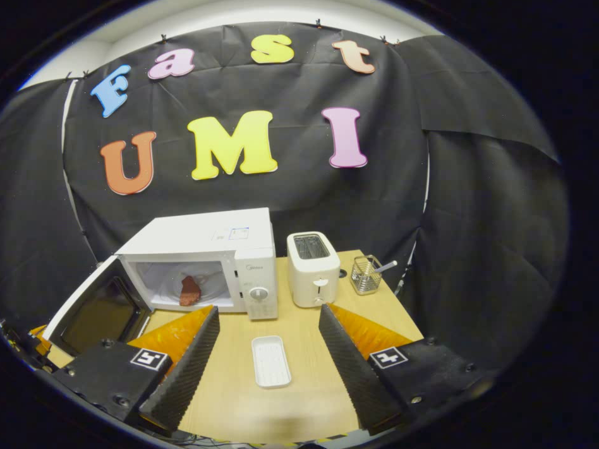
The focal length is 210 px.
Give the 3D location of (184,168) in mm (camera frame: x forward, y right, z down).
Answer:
(707, -464, -269)

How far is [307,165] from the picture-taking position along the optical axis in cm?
79.3

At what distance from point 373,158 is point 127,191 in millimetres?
1133

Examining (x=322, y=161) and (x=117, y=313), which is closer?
(x=117, y=313)

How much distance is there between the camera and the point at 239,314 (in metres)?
0.490

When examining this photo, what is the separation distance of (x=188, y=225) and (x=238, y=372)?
47.1 cm

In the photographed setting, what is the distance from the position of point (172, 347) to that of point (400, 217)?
104.1 cm

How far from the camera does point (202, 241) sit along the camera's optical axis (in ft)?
1.394

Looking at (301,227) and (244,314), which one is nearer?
(244,314)

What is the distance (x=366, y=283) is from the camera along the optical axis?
0.570 meters

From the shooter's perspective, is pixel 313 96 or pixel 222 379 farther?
pixel 313 96

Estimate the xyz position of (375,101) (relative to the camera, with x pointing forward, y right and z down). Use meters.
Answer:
(0.712, 0.379, -0.620)

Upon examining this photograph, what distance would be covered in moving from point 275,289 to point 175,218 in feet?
1.475

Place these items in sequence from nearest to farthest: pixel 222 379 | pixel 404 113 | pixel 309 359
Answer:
1. pixel 222 379
2. pixel 309 359
3. pixel 404 113

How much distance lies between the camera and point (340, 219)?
890mm

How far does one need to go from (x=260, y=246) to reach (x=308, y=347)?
29.7cm

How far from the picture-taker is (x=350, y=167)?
0.813 meters

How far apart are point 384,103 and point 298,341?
107.3 centimetres

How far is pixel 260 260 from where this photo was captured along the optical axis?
0.384 meters

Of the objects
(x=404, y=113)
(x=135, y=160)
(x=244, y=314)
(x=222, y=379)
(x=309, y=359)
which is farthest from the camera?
(x=404, y=113)

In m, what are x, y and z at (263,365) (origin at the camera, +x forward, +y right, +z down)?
(0.335, -0.061, 0.348)

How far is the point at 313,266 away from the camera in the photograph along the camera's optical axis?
1.600ft

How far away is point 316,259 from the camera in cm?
51.6
